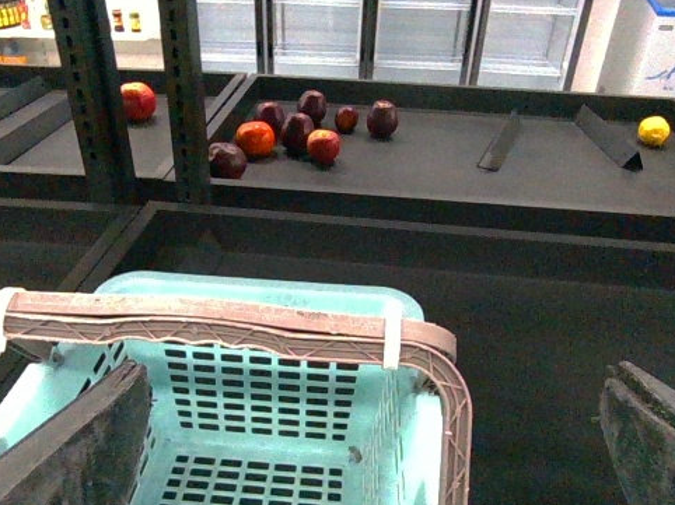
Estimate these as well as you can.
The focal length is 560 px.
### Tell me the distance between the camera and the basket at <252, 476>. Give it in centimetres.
54.5 centimetres.

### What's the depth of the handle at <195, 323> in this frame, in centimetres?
28.4 centimetres.

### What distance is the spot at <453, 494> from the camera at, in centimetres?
27.4 centimetres.

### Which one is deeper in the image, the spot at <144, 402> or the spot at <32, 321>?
The spot at <32, 321>.

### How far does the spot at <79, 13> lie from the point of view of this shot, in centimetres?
77.0 centimetres.

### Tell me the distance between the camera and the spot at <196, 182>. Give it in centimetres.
90.5 centimetres.

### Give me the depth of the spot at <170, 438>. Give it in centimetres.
56.9 centimetres.

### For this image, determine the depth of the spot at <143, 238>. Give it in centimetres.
85.2 centimetres.

